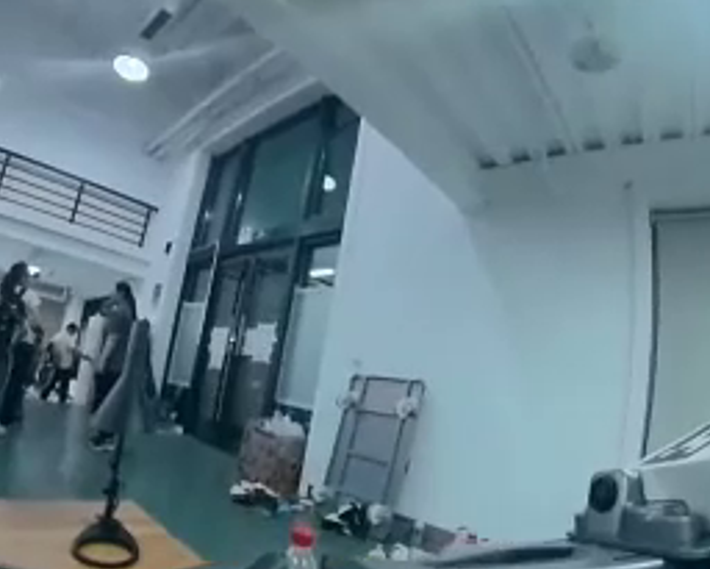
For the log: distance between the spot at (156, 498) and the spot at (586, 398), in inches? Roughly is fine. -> 112 in
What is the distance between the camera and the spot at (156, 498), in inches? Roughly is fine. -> 96 in
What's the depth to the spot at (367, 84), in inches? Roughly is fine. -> 80 in
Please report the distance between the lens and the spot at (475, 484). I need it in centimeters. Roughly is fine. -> 240 cm
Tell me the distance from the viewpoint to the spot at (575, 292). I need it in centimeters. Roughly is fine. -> 247 cm
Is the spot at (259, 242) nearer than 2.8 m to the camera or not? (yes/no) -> no
